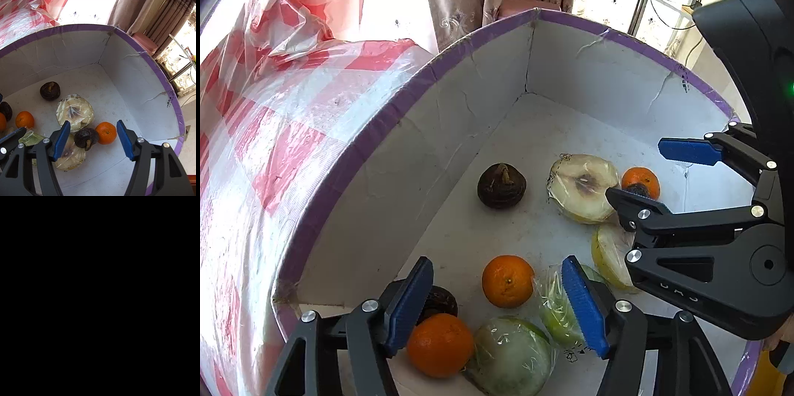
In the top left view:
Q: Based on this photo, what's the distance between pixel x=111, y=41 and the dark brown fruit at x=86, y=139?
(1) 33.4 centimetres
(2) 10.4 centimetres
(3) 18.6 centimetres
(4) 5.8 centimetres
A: (3)
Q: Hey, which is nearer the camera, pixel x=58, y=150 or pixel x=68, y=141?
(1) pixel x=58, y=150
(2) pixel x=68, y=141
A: (1)
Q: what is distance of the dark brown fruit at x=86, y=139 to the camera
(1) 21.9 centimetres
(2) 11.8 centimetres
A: (2)
